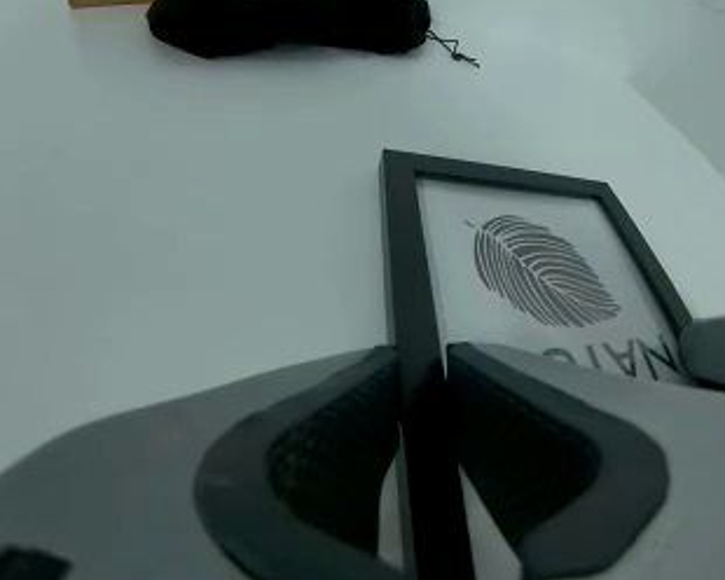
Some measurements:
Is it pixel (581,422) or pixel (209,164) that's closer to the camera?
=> Pixel (581,422).
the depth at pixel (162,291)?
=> Roughly 5.4 in.
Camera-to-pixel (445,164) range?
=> Roughly 6.6 in.
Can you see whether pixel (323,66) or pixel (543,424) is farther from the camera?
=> Pixel (323,66).
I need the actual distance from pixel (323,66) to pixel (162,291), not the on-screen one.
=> Roughly 8.2 in.
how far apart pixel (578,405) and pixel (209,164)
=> Roughly 7.2 in.
